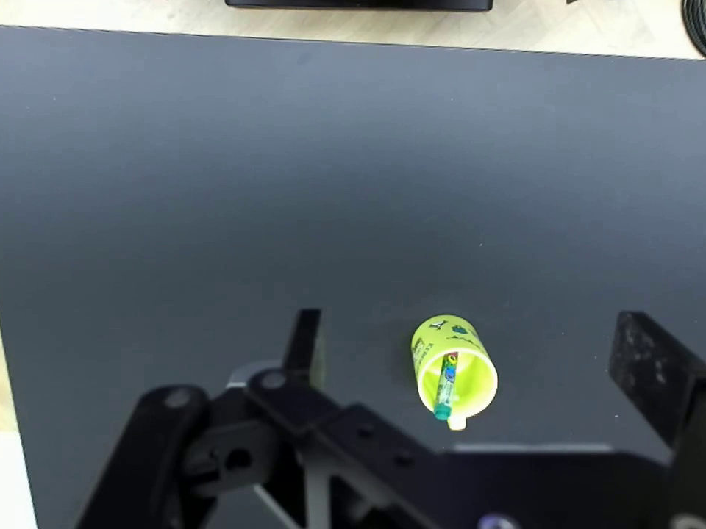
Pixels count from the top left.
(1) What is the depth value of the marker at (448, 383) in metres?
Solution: It's about 0.594 m away.
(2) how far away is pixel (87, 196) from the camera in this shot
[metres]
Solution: Maybe 0.619 m.
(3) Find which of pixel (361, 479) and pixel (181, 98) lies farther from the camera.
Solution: Pixel (181, 98) is farther.
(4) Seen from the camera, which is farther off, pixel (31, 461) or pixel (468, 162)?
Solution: It's pixel (31, 461).
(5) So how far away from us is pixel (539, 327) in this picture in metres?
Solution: Depth: 0.665 m.
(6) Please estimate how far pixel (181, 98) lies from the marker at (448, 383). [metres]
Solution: Somewhere around 0.424 m.
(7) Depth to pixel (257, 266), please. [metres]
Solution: 0.644 m from the camera.
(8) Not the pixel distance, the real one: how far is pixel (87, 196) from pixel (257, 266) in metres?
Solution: Best guess: 0.203 m.
